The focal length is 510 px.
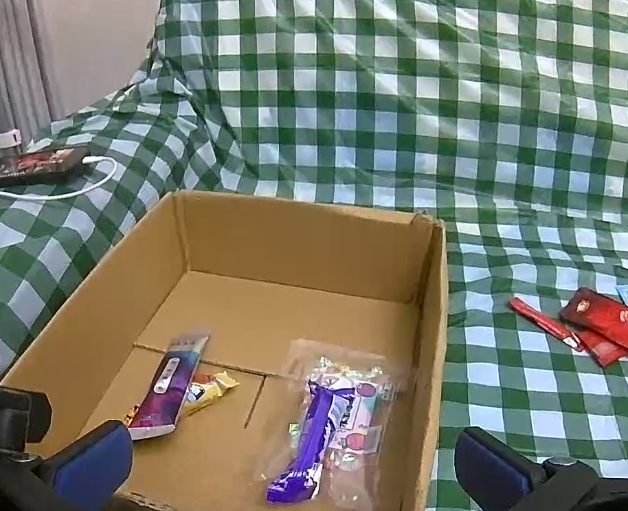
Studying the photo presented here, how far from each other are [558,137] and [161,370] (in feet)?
2.025

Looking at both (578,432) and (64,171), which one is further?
(64,171)

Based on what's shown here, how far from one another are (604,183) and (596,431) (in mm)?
433

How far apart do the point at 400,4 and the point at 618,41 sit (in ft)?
1.084

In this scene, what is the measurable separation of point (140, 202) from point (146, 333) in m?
0.172

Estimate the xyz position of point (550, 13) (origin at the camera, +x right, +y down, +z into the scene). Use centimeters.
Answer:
(34.0, -35.6, 62.8)

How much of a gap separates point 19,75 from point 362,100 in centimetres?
71.7

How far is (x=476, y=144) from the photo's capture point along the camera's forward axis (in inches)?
27.98

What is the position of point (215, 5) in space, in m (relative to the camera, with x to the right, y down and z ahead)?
(-0.146, -0.388, 0.716)

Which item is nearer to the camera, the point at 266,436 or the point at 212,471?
the point at 212,471

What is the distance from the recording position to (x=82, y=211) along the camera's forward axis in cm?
48.4

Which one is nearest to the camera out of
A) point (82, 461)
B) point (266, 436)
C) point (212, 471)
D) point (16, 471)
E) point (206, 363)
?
point (16, 471)

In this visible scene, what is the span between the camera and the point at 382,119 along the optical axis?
72.9 cm

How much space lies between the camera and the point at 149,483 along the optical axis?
0.341 metres

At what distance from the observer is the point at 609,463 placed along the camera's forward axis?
1.196 feet

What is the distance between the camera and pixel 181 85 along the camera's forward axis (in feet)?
2.401

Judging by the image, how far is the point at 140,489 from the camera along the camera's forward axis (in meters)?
0.336

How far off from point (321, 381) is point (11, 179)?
38.3cm

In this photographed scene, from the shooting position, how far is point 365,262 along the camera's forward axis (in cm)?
51.1

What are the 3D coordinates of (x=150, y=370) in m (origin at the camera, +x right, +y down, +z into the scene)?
(-0.148, 0.102, 0.441)

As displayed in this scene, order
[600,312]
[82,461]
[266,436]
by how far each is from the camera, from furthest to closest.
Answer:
[600,312], [266,436], [82,461]

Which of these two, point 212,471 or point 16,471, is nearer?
point 16,471

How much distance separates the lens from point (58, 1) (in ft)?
3.035
